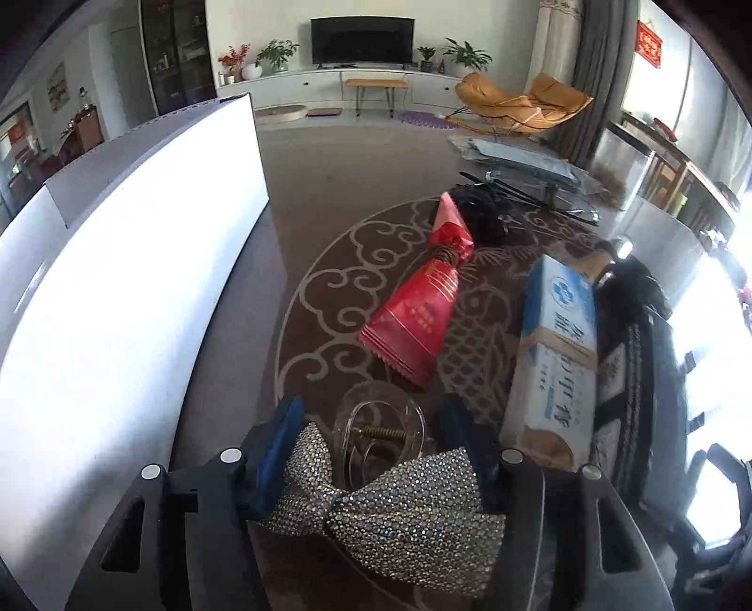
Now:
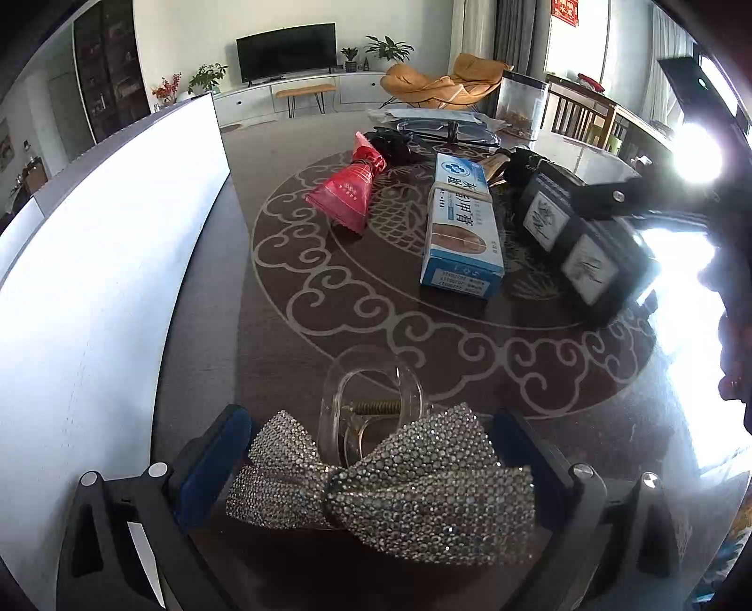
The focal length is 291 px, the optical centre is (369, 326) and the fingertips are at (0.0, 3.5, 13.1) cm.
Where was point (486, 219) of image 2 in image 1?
[585, 411]
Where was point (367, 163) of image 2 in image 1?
[452, 256]
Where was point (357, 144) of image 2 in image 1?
[443, 214]
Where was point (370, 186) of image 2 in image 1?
[453, 308]
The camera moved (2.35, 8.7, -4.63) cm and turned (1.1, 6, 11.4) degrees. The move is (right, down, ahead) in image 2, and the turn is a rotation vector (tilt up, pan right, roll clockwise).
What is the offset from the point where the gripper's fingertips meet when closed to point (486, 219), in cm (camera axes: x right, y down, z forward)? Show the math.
Match in image 1: (585, 411)
Lens distortion: too large to triangulate
Depth ≈ 15.8 cm
Right of the camera ≈ 7.2 cm
Down from the camera ≈ -6.5 cm
Offset = (right, down, depth) - fingertips = (7.2, -6.5, 15.8) - (0.0, 3.5, 13.1) = (7.2, -10.0, 2.7) cm
Between the fingers? no
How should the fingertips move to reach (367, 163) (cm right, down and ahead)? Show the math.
Match in image 1: (452, 256)
Lens distortion: too large to triangulate
Depth ≈ 20.5 cm
Right of the camera ≈ -0.1 cm
Down from the camera ≈ -13.0 cm
Offset = (right, down, depth) - fingertips = (-0.1, -13.0, 20.5) - (0.0, 3.5, 13.1) = (-0.1, -16.5, 7.4) cm
Between the fingers? no
